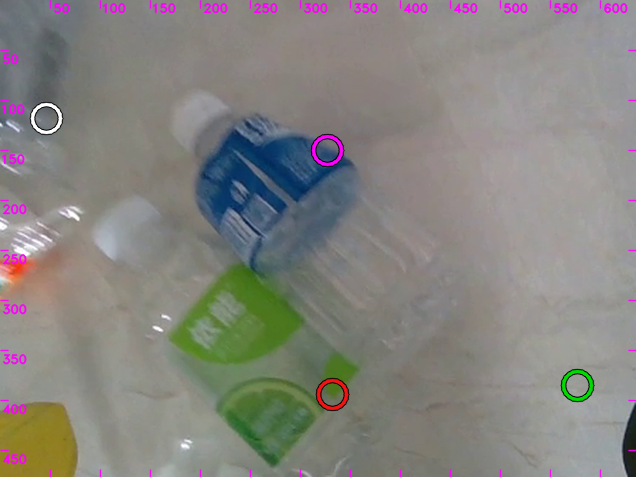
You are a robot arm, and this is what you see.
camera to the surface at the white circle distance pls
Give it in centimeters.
32.4 centimetres
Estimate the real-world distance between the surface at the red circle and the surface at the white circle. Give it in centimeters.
23.0 centimetres
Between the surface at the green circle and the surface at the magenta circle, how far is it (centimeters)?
16.5 centimetres
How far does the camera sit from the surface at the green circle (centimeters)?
26.5 centimetres
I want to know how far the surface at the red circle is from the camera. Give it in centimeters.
23.2 centimetres
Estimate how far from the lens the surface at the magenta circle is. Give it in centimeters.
24.7 centimetres
